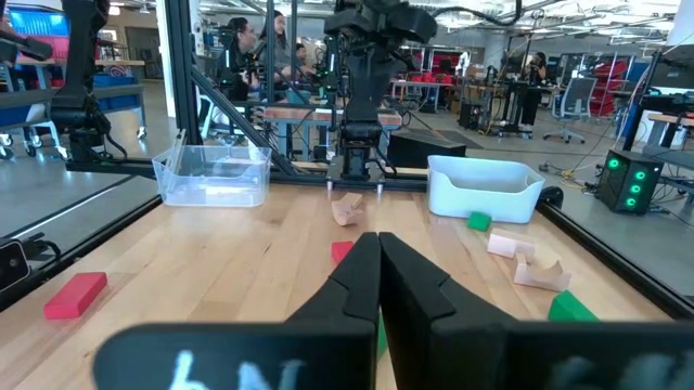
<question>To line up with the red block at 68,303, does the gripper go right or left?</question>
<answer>left</answer>
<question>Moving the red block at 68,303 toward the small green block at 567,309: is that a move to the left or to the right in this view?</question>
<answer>right</answer>
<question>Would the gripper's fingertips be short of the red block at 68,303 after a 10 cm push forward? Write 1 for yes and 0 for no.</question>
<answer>1</answer>
